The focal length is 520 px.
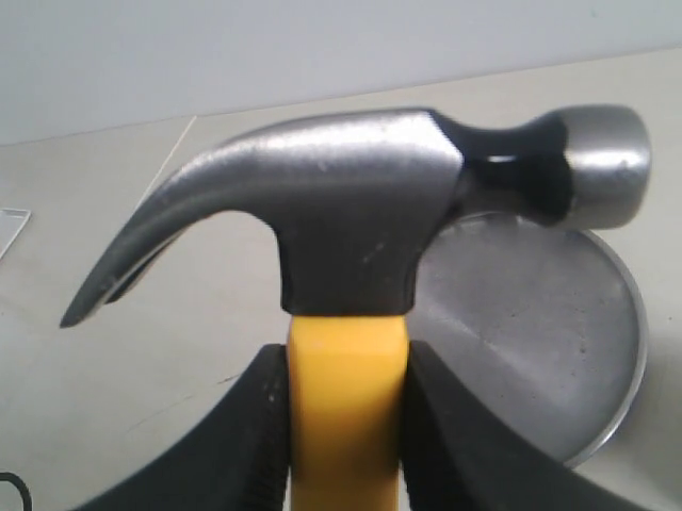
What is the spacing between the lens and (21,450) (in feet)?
2.00

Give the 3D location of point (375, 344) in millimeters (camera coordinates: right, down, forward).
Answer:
(7, 21, 101)

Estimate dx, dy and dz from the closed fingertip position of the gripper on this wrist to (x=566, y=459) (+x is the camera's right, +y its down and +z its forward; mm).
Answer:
(123, 89, 170)

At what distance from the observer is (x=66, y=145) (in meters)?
1.15

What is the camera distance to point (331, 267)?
3.83 inches

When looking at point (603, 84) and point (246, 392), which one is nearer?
point (246, 392)

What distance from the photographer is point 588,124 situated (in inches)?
3.65

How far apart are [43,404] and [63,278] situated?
0.22 m

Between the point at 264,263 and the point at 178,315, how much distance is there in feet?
0.40

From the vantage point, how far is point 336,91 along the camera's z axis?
0.64 meters

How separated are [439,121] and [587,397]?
0.27 metres

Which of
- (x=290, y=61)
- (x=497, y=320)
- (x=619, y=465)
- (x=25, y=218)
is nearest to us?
(x=619, y=465)

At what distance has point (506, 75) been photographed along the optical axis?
0.51 metres

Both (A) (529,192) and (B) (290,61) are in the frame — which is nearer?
(A) (529,192)

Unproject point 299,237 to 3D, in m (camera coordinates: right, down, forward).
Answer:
(-0.007, 0.000, 0.096)

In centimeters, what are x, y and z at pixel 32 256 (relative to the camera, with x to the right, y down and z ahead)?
(-52.9, 3.5, 91.5)

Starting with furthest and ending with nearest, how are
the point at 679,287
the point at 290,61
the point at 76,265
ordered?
the point at 76,265 → the point at 290,61 → the point at 679,287

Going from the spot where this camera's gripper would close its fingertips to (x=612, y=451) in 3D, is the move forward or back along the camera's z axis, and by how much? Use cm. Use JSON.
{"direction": "forward", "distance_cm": 17.0}

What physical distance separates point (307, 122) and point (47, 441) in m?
0.65

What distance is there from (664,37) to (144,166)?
28.73 inches

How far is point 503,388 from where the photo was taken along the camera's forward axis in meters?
0.34

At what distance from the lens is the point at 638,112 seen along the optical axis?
1.316 feet

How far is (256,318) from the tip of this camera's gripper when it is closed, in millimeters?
405

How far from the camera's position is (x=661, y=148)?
0.37 metres

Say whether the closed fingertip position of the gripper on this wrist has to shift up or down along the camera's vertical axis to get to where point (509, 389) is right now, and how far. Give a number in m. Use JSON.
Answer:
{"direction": "down", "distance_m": 0.064}

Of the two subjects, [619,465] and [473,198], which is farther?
[619,465]

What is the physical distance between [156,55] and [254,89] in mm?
155
